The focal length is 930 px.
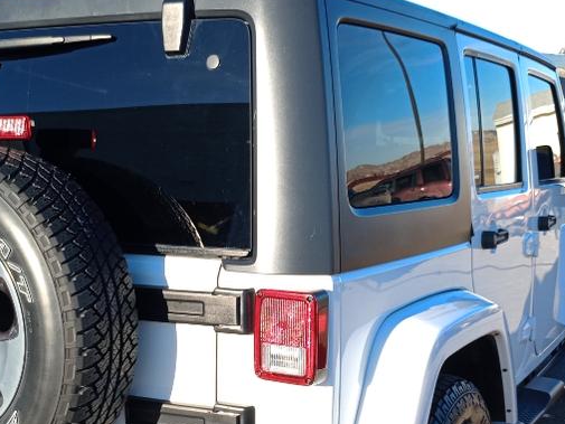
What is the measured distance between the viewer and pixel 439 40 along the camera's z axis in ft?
10.3

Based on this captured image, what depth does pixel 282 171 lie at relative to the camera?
91.5 inches

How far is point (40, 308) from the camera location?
2185 mm

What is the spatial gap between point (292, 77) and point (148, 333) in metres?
0.77

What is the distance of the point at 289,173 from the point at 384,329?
0.51m

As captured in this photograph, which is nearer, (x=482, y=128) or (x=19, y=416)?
(x=19, y=416)

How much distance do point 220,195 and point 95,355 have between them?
20.7 inches

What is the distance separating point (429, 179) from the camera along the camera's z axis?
2.94 metres

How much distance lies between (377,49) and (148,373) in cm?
112

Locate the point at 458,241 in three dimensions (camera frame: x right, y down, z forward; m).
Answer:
(0.57, 0.10, 3.06)

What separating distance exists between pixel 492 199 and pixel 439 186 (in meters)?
0.50

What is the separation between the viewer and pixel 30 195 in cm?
222

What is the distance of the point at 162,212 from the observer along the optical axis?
2.48 m

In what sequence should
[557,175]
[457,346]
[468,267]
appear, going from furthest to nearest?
[557,175], [468,267], [457,346]

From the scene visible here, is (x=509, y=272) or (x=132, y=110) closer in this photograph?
(x=132, y=110)

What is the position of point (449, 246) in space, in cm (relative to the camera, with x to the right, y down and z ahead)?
(53, 11, 300)

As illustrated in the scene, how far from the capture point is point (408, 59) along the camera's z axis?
2917mm

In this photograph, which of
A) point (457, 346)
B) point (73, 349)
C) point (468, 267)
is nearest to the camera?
point (73, 349)

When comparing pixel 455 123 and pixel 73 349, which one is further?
pixel 455 123

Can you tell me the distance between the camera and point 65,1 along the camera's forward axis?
2.66 m

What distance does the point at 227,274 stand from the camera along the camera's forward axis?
7.76 ft

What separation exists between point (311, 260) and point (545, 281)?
2214mm

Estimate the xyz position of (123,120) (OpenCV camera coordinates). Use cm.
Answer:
(-44, -25, 256)
